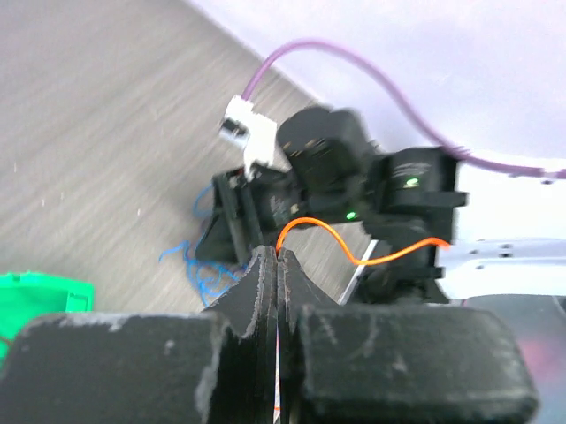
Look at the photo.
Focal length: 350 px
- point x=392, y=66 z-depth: 576 mm.
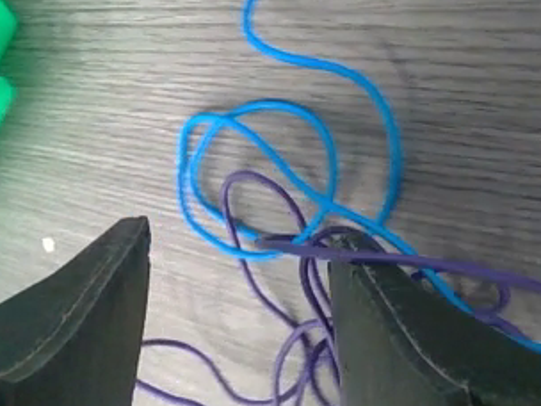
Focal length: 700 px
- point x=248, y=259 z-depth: 185 mm.
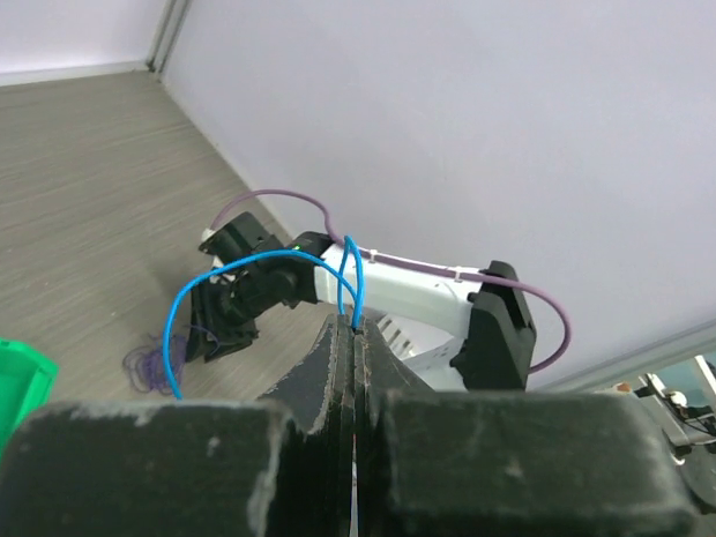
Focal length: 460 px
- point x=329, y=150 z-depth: 843 mm.
